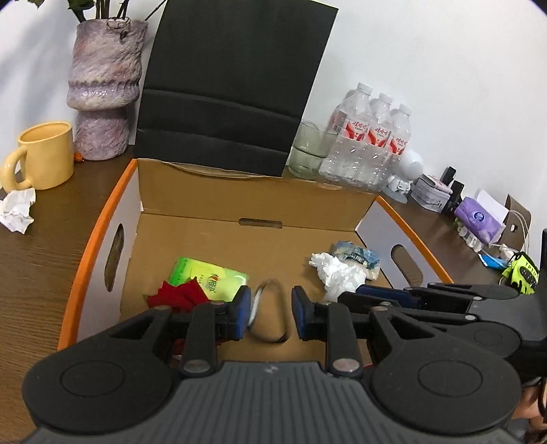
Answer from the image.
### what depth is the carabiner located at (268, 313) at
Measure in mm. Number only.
230

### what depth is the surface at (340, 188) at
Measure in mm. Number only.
333

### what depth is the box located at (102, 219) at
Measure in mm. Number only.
158

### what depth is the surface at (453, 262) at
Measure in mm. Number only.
431

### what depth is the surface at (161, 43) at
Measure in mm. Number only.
271

